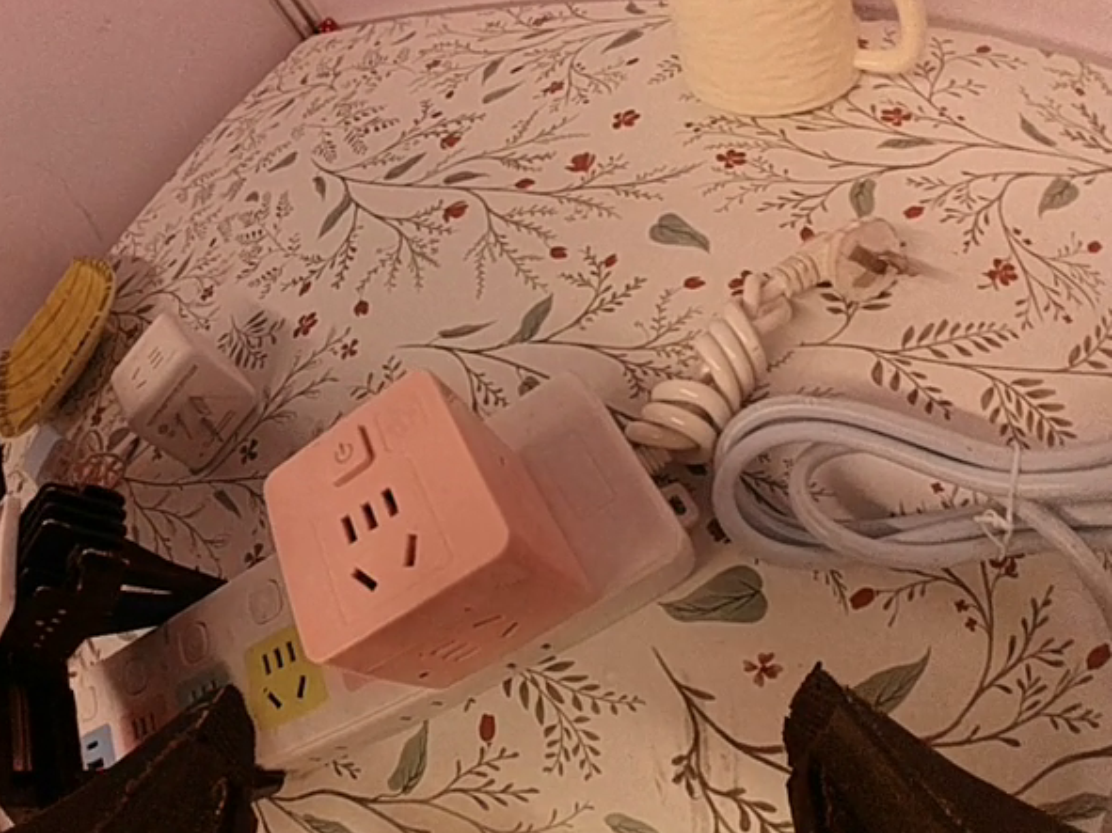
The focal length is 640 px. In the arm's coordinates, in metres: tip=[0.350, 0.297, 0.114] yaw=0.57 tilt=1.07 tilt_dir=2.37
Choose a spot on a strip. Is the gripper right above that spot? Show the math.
Strip: pixel (614, 459)
Where the gripper would land: (653, 744)
Error right in the image: about 0.004 m
Error up in the image: about 0.079 m
Image right, in the arm's axes = (cos(yaw), sin(yaw)) = (cos(0.57), sin(0.57)) = (0.842, 0.540)
Image up, in the arm's axes = (-sin(yaw), cos(yaw)) = (-0.540, 0.842)
Move = error right * image right + error up * image up = 0.004 * (0.842, 0.540) + 0.079 * (-0.540, 0.842) = (-0.039, 0.069) m
Goal = tip + move = (0.350, 0.297) + (-0.039, 0.069) = (0.311, 0.366) m
Length of the move = sqrt((-0.039)^2 + 0.069^2) = 0.079 m
Lined up (within 0.02 m)? 0.079 >= 0.02, so no
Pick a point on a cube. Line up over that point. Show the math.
Cube: pixel (416, 525)
Where the gripper would land: (653, 744)
Error right in the image: about -0.030 m
Error up in the image: about 0.046 m
Image right, in the arm's axes = (cos(yaw), sin(yaw)) = (cos(0.57), sin(0.57)) = (0.842, 0.540)
Image up, in the arm's axes = (-sin(yaw), cos(yaw)) = (-0.540, 0.842)
Move = error right * image right + error up * image up = -0.030 * (0.842, 0.540) + 0.046 * (-0.540, 0.842) = (-0.050, 0.023) m
Goal = tip + move = (0.350, 0.297) + (-0.050, 0.023) = (0.300, 0.320) m
Length of the move = sqrt((-0.050)^2 + 0.023^2) = 0.055 m
Lined up already (within 0.02 m)? 0.055 >= 0.02, so no
